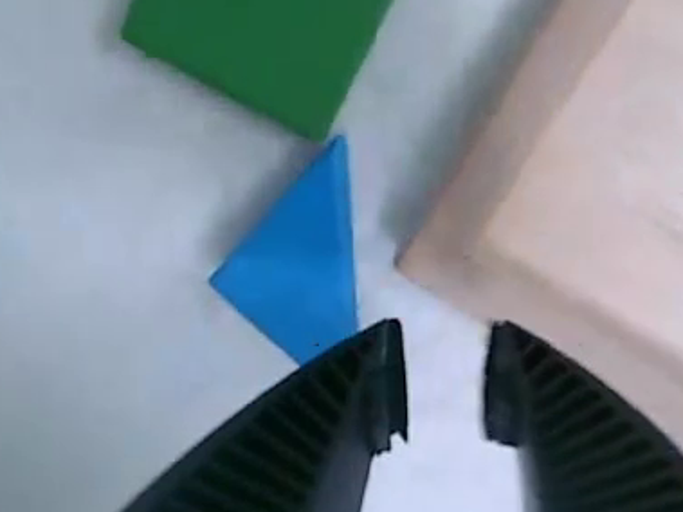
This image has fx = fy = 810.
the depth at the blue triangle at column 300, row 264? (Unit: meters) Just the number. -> 0.145
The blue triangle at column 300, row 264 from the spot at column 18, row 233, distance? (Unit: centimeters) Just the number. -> 5.0
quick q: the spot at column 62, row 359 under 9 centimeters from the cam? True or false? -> False
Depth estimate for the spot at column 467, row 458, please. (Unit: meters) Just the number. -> 0.159
